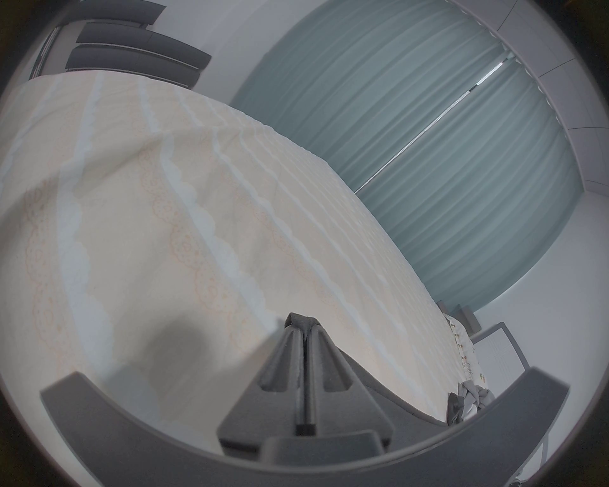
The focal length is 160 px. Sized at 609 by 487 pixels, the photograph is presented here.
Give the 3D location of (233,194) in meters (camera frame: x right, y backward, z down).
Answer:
(-0.065, -0.143, -0.046)

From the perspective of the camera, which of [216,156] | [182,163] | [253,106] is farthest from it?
[253,106]

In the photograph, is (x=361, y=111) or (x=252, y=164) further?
(x=361, y=111)

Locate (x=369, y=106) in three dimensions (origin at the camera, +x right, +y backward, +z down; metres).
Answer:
(0.526, -1.004, -1.082)

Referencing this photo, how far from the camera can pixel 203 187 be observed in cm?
11.9

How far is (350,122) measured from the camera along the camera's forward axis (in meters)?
1.102

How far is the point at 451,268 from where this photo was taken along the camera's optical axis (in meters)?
1.084

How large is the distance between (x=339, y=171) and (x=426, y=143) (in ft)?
2.355

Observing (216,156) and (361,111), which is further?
(361,111)

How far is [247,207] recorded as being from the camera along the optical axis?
146 millimetres

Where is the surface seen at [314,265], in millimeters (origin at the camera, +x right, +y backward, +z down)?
(11, -163, 22)

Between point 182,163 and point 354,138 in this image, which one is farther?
point 354,138

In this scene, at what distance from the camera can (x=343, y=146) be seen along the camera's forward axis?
1179 mm

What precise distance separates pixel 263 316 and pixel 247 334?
1.6 centimetres

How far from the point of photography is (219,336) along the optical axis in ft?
0.220

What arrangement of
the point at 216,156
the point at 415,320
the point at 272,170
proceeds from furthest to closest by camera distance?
1. the point at 415,320
2. the point at 272,170
3. the point at 216,156

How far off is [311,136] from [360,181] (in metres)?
0.574

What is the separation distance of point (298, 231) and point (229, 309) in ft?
0.395

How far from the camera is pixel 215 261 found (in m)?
0.091

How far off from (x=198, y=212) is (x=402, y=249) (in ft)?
4.631

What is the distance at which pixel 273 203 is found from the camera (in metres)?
0.184

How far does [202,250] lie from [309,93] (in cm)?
171.1

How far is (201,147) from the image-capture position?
147mm
